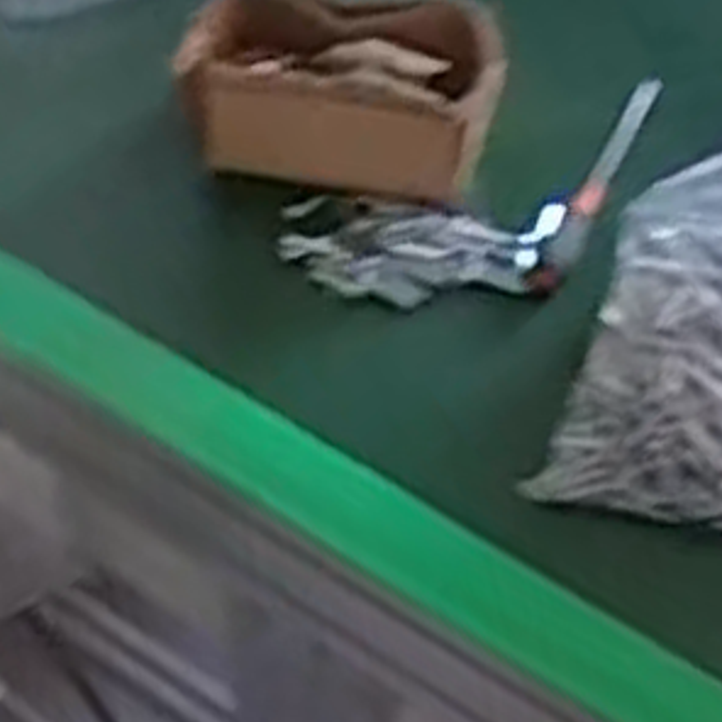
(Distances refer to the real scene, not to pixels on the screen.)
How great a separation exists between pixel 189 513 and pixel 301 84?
21.8 cm

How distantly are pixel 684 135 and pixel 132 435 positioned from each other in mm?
369

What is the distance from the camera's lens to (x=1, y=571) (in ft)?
3.30

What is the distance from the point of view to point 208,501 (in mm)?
774

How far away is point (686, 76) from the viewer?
1.00 m

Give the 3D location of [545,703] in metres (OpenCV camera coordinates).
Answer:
(0.075, 0.140, 0.700)

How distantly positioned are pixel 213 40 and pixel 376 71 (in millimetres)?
92

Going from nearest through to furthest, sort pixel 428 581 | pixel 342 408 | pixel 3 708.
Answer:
pixel 428 581 < pixel 342 408 < pixel 3 708

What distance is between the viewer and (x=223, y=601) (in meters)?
0.84

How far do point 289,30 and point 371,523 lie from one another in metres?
0.30

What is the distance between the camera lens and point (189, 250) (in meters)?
0.86

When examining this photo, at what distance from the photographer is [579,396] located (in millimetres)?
781

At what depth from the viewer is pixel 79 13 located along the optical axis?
1028 mm

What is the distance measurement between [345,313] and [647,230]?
0.15 meters

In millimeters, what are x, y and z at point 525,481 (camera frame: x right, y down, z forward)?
(72, 53, 763)

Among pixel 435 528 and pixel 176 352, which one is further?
pixel 176 352

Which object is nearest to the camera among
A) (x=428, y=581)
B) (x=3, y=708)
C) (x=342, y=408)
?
(x=428, y=581)

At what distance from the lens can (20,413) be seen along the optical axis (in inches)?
32.57

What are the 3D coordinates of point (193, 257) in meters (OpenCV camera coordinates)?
(-0.082, -0.051, 0.854)

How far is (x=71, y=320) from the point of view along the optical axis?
0.82 m

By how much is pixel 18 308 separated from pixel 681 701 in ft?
1.18
